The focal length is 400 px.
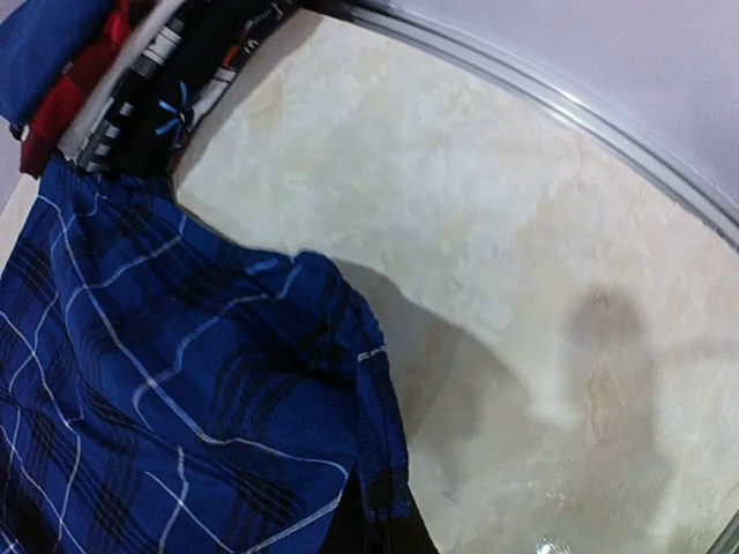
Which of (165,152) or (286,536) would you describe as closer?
(286,536)

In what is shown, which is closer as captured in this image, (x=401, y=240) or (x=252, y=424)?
(x=252, y=424)

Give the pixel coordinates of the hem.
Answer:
[387,439]

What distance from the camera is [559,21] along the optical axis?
195 mm

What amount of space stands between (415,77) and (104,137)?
0.217 metres

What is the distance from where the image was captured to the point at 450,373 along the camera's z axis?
0.615 feet

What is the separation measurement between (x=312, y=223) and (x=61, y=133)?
181 millimetres

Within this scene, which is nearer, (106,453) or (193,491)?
(193,491)

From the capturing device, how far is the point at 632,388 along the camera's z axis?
16.3cm

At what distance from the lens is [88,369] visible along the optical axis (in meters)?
0.180

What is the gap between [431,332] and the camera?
194 millimetres

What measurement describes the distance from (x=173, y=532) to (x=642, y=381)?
27.0 cm

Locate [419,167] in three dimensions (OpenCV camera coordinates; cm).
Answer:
(2.7, -6.1, 21.7)

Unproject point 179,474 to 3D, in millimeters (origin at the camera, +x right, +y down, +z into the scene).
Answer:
(-104, 108, 178)

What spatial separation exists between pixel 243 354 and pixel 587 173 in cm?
20.3

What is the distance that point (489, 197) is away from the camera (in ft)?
0.669

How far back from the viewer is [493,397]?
18.0cm

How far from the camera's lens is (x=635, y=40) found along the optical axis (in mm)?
160
